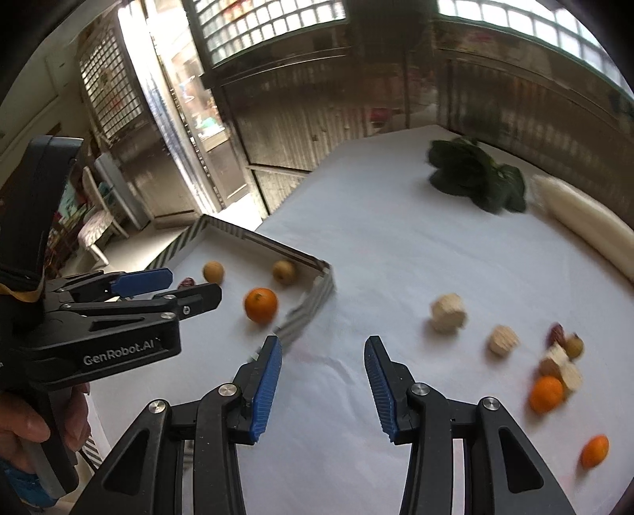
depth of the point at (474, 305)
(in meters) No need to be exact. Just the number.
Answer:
0.20
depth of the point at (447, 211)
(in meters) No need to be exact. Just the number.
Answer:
0.28
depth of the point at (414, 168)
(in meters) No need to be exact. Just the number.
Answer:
0.35
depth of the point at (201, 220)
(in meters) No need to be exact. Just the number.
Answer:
0.31
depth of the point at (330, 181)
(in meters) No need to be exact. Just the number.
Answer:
0.37
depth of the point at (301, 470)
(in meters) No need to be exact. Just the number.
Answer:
0.14
